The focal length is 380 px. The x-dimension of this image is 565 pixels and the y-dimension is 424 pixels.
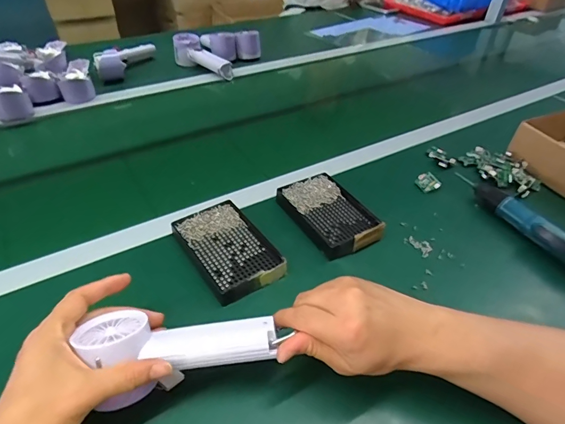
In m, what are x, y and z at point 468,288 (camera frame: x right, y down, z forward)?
(0.231, 0.095, 0.473)

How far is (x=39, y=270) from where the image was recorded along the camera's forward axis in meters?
0.45

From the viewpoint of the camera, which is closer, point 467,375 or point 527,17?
point 467,375

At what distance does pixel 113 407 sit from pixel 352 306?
0.22 metres

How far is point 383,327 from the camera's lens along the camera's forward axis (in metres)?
0.32

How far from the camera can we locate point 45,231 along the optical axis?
527 millimetres

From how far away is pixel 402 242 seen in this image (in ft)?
1.70

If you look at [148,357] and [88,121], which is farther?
[88,121]

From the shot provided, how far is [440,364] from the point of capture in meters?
0.32

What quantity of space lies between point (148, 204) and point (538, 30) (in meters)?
1.80

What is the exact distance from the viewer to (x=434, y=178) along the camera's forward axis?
0.60 metres

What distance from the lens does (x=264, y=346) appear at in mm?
326

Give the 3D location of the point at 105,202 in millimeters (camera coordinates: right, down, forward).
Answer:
(-259, -14, 558)

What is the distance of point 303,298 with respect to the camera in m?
0.35

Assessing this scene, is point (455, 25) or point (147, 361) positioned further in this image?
point (455, 25)

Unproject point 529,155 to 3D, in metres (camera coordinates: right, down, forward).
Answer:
(0.406, -0.092, 0.628)

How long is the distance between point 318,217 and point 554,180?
16.24 inches

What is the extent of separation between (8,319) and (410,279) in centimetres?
46.3

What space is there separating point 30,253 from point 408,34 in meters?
1.34

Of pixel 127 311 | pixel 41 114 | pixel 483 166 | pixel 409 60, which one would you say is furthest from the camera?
pixel 409 60

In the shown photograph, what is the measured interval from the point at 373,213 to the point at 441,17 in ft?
3.99

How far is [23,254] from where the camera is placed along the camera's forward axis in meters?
0.51

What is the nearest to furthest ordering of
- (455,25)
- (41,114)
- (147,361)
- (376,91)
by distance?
(147,361), (41,114), (376,91), (455,25)
